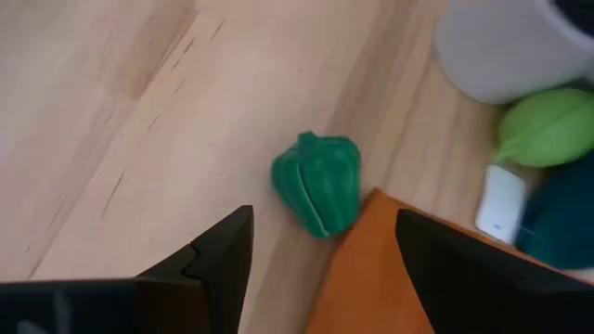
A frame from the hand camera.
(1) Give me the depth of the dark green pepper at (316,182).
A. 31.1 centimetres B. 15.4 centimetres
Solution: B
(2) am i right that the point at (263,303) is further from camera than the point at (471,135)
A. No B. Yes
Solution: A
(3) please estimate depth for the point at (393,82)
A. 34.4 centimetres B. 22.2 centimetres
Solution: B
